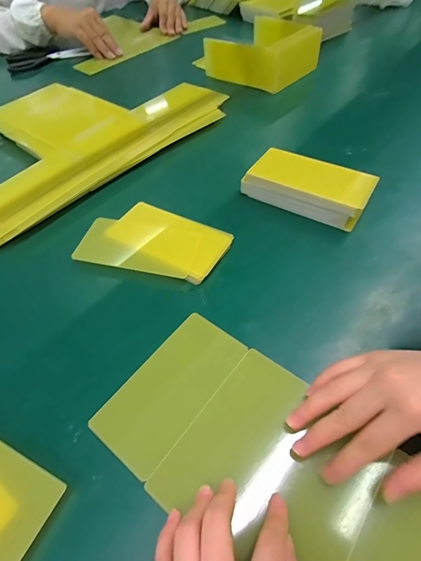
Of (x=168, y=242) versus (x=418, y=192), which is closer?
(x=168, y=242)

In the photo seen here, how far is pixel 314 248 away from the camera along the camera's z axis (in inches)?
15.38

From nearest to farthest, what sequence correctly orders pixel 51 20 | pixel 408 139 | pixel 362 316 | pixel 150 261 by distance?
pixel 362 316 → pixel 150 261 → pixel 408 139 → pixel 51 20

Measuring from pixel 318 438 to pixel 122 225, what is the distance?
0.302m

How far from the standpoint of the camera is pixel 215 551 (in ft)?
0.601

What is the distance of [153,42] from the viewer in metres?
0.834

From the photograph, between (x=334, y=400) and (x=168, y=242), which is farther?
(x=168, y=242)

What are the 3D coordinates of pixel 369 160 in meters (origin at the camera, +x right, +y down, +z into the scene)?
(0.233, -0.176, 0.489)

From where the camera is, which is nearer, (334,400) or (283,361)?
(334,400)

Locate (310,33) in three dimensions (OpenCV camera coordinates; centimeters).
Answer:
(18.6, -45.9, 61.9)

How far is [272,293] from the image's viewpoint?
1.181 ft

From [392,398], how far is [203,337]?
0.164 metres

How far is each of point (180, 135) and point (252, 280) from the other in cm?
30.1

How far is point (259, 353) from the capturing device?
305 millimetres

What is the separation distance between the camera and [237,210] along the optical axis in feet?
1.414

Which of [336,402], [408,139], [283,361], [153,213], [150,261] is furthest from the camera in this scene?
[408,139]

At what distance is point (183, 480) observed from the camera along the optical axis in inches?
9.94

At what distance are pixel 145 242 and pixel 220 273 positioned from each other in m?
0.094

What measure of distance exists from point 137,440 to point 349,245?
0.303m

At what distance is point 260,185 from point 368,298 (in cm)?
18.7

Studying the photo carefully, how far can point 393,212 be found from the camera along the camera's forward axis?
41.2 cm

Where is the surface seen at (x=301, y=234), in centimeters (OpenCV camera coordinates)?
(11.0, -5.6, 40.5)

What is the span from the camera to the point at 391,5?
85.9 cm
